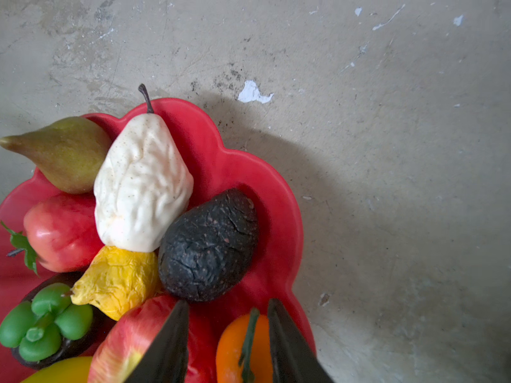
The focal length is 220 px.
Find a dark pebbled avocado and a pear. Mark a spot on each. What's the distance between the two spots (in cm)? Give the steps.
Dark pebbled avocado: pixel (210, 241), depth ≈ 12.6 cm
Pear: pixel (67, 148), depth ≈ 14.4 cm
Gap in the image plane ≈ 11.1 cm
Depth gap = 14.4 - 12.6 = 1.8 cm
Straight-line distance = √(gap in the image plane² + depth gap²) = √(11.1² + 1.8²) = 11.2 cm
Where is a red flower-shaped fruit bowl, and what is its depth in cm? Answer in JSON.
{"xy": [221, 168], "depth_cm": 15.3}
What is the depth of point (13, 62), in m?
0.290
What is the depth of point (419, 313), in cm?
14.3
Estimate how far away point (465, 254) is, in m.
0.142
